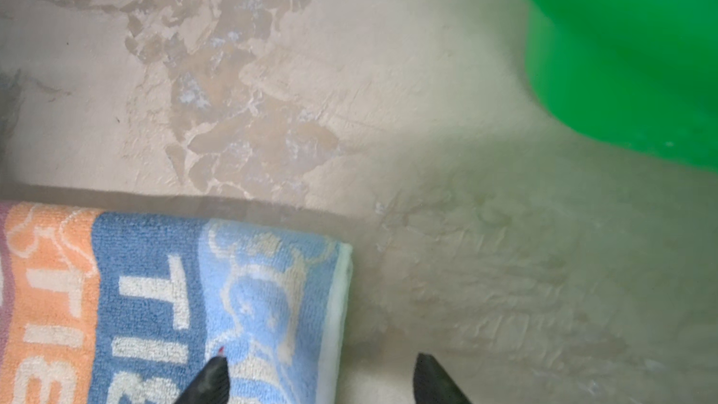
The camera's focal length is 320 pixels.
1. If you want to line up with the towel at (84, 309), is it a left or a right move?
Left
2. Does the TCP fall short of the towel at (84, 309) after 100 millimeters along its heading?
No
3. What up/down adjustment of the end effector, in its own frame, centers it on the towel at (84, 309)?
37 millimeters down
